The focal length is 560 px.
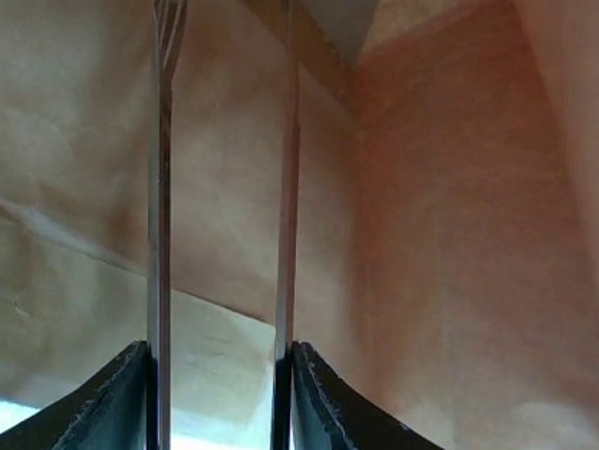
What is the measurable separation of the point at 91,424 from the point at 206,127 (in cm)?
18.3

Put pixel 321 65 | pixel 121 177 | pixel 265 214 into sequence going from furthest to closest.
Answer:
pixel 321 65 > pixel 265 214 > pixel 121 177

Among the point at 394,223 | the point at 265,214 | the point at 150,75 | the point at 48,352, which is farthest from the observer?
the point at 394,223

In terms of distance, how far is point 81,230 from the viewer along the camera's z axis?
0.623 ft

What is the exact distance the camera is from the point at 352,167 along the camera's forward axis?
343mm

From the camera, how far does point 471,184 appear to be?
0.293 metres

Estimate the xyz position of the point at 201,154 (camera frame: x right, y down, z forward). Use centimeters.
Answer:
(-4.3, -3.1, 24.8)

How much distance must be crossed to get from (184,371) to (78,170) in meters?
0.087

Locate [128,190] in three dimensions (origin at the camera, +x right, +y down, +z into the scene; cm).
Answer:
(-6.5, -1.3, 21.1)

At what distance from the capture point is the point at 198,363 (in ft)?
0.735

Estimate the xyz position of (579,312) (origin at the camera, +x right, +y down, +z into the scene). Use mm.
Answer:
(115, 36, 236)

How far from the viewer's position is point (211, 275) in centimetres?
24.1

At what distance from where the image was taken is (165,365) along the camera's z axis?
207 mm

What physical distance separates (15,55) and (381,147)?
218 mm

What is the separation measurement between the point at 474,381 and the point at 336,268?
3.58 inches

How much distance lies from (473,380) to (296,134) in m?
0.152

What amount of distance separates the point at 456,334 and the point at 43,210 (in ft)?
0.617

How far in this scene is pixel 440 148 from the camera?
0.316m

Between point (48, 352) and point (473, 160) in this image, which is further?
point (473, 160)

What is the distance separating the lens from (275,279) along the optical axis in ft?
0.884

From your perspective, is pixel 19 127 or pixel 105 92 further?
pixel 105 92

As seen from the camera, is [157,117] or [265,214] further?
[265,214]

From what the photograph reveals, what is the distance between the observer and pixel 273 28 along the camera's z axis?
308 millimetres
